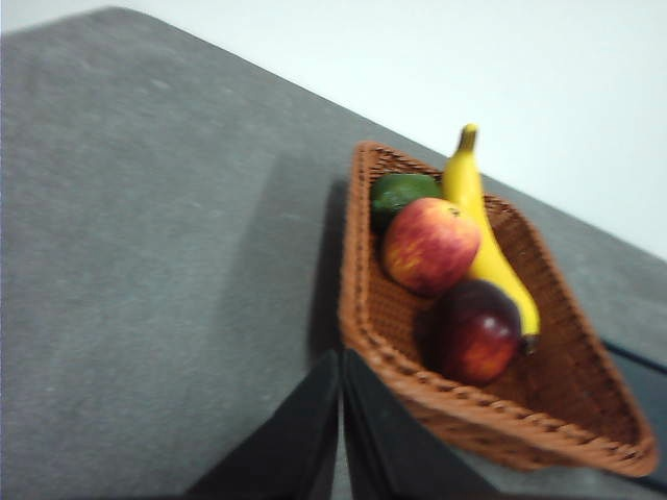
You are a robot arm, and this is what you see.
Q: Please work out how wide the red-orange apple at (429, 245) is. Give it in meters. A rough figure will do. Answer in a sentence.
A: Measured across, the red-orange apple at (429, 245) comes to 0.07 m.
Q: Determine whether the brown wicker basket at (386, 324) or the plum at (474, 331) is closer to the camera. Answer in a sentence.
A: Measured from the camera, the closer of the brown wicker basket at (386, 324) and the plum at (474, 331) is the plum.
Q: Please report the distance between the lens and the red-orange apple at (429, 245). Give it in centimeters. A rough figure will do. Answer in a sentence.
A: Seen from the camera, the red-orange apple at (429, 245) lies at a depth of 34 cm.
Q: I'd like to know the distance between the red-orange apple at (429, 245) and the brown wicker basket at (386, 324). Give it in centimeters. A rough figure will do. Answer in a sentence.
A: The vector from the red-orange apple at (429, 245) to the brown wicker basket at (386, 324) has a length of 6 cm.
